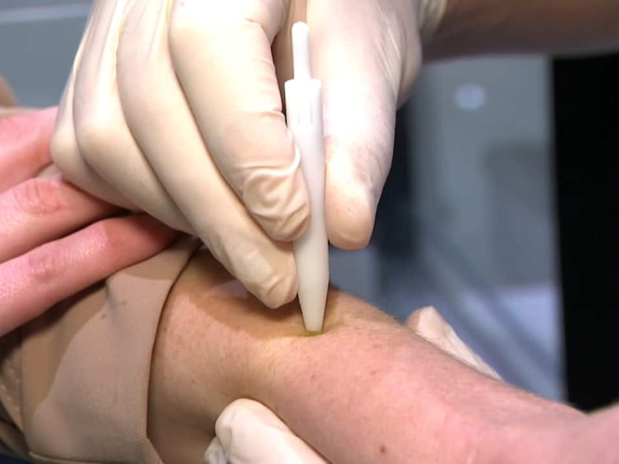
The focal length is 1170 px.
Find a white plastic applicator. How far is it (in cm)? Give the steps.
Position in the image: (314, 181)
Edge pixels: (302, 22), (316, 332)
Apparent size = sqrt((316 - 302)^2 + (332 - 22)^2) = 310 px
Actual size ≈ 12.5 cm
Distance from the camera = focal length * actual size / apparent size = 1170 * 12.5 / 310 = 47.2 cm
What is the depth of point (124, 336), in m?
0.52
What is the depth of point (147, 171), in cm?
50.5
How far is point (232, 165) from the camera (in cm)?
46.9
